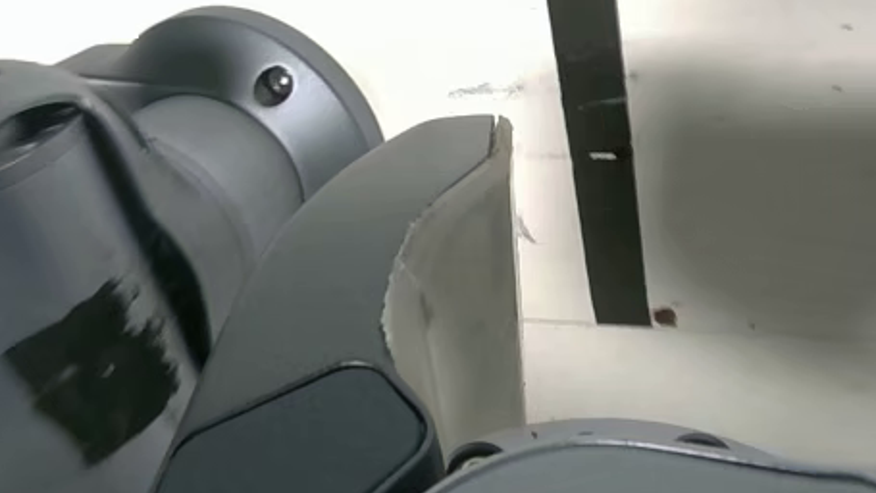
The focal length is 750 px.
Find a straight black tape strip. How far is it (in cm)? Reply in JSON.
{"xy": [588, 99], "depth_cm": 22.8}
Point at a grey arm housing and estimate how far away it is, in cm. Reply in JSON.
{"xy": [6, 289], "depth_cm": 15.5}
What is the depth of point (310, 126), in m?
0.242
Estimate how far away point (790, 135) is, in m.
0.217
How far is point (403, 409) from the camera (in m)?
0.069
